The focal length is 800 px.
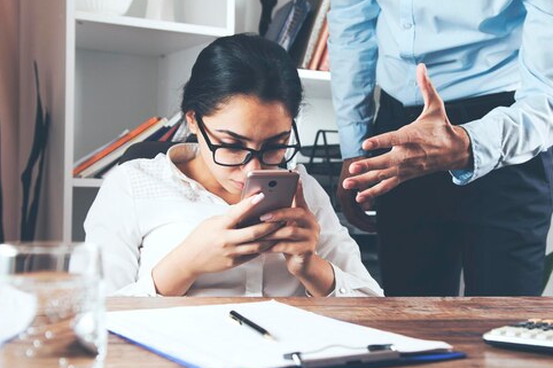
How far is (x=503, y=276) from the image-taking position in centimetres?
170

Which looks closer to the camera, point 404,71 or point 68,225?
point 404,71

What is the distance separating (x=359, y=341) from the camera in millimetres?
828

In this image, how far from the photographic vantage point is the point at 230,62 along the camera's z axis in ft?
5.20

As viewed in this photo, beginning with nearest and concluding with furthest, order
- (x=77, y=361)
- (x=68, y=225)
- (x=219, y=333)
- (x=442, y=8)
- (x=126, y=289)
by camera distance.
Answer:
(x=77, y=361), (x=219, y=333), (x=126, y=289), (x=442, y=8), (x=68, y=225)

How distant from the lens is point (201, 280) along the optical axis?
1468 mm

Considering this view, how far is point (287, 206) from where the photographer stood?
1400 mm

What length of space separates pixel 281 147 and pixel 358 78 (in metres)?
0.56

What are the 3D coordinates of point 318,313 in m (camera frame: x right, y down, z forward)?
(0.05, 0.17, 1.04)

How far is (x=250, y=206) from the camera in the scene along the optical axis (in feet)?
4.39

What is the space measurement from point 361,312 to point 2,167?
195cm

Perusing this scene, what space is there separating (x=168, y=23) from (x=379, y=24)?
2.45 ft

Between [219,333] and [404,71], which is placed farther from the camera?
[404,71]

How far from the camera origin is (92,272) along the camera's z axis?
0.54m

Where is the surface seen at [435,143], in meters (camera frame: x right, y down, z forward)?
(0.27, -0.07, 1.38)

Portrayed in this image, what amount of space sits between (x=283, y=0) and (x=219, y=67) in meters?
1.47

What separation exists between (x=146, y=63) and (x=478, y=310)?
1.98m

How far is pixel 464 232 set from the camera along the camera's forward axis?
5.75 feet

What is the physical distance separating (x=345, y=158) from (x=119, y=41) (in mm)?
976

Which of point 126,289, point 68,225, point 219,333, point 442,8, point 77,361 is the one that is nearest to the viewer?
point 77,361

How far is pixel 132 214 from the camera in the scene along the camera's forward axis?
60.0 inches

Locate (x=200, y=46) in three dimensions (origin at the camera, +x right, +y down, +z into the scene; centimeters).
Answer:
(-24, -44, 258)

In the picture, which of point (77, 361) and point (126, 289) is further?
point (126, 289)
